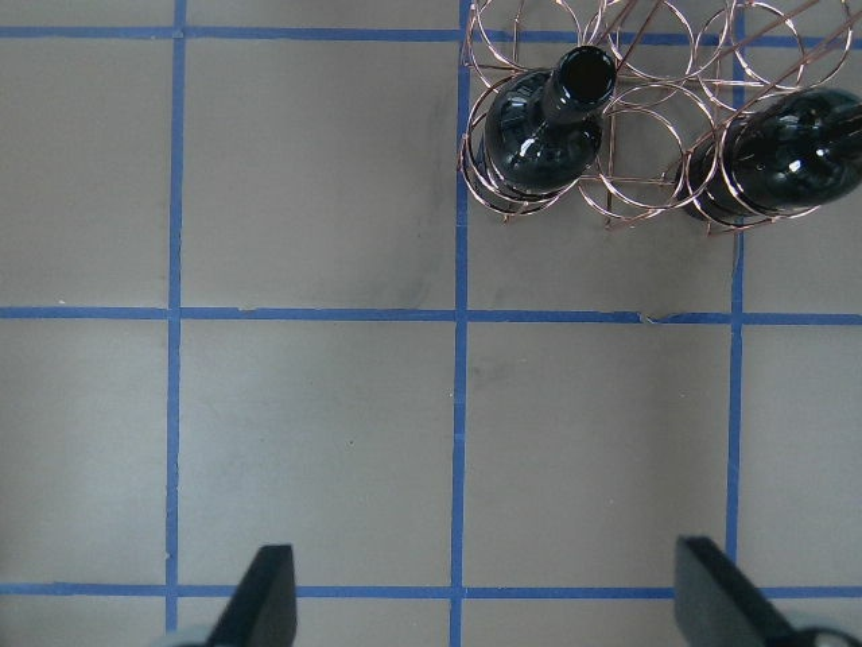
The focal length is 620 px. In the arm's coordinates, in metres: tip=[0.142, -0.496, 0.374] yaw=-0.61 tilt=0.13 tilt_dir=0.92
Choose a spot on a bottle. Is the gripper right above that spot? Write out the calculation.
Bottle: pixel (791, 154)
Spot straight below the gripper: (448, 408)
Gap right in the picture ≈ 0.203 m
Gap up in the picture ≈ 0.165 m
Picture right, in the arm's axes = (cos(yaw), sin(yaw)) = (cos(-0.61), sin(-0.61)) = (0.820, -0.573)
Picture up, in the arm's axes = (-sin(yaw), cos(yaw)) = (0.573, 0.820)
Move = gap right · picture right + gap up · picture up = 0.203 · (0.820, -0.573) + 0.165 · (0.573, 0.820) = (0.261, 0.019) m
Goal = tip + move = (0.142, -0.496) + (0.261, 0.019) = (0.403, -0.477) m
Distance to move = √(0.261² + 0.019²) = 0.262 m
Lined up (within 0.02 m)? 0.262 ≥ 0.02, so no
